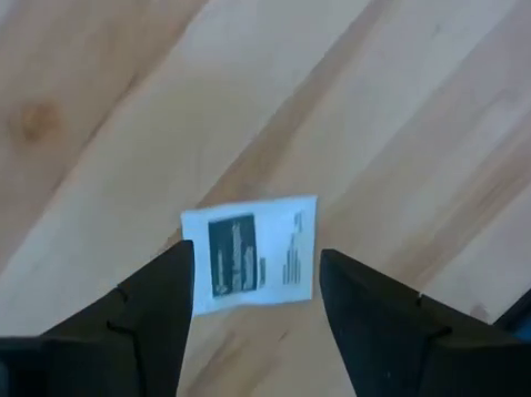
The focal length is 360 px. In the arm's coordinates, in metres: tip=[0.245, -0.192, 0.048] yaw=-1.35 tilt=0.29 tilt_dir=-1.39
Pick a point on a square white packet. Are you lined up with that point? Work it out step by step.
Square white packet: pixel (254, 253)
Where the gripper would land: (220, 213)
Offset right in the picture ≈ 0.015 m
Offset up in the picture ≈ -0.021 m
Picture right, in the arm's axes = (cos(yaw), sin(yaw)) = (cos(-1.35), sin(-1.35)) = (0.219, -0.976)
Picture up, in the arm's axes = (-sin(yaw), cos(yaw)) = (0.976, 0.219)
Move = offset right × picture right + offset up × picture up = 0.015 × (0.219, -0.976) + (-0.021) × (0.976, 0.219) = (-0.017, -0.019) m
New position = tip + move = (0.245, -0.192) + (-0.017, -0.019) = (0.228, -0.211) m
Distance to move = √((-0.017)² + (-0.019)²) = 0.025 m
Lined up (within 0.02 m)? 0.025 ≥ 0.02, so no
